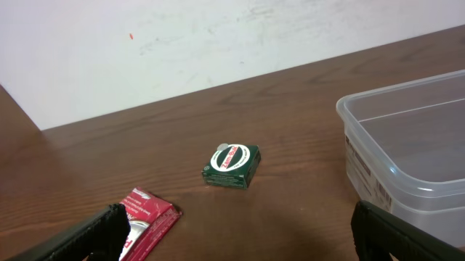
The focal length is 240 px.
Prompt: Scanning sideways across the image, starting from which edge, right or left, would the container at [404, 118] turn up sooner?
Response: Right.

Prompt: Does the left half of the photo contain less or more of the red packet at [154, 214] than the right half?
Response: More.

Prompt: If I crop the image to keep only what lies left of the gripper, will the red packet at [154, 214] still be in the crop?
Response: Yes.

